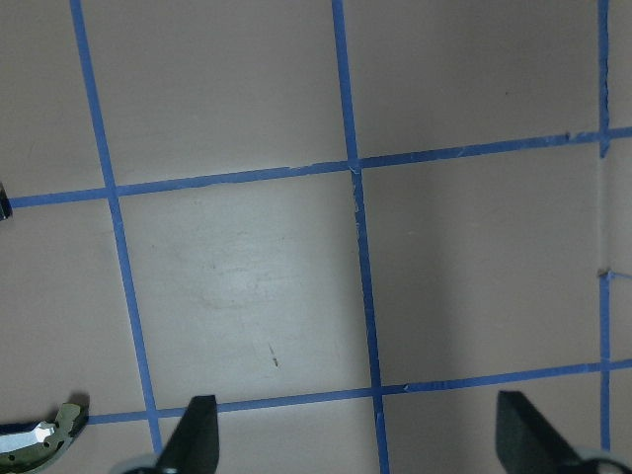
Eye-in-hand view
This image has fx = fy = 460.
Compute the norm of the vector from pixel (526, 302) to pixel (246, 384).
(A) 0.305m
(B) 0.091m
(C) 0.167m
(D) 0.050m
A

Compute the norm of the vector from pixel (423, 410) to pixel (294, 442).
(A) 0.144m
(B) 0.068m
A

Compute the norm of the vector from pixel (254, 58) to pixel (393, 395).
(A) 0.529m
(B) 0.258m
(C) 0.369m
C

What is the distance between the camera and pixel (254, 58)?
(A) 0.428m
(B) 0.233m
A

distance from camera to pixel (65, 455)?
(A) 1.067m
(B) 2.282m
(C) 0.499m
C

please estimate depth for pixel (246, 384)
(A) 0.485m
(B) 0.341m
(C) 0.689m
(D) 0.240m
A

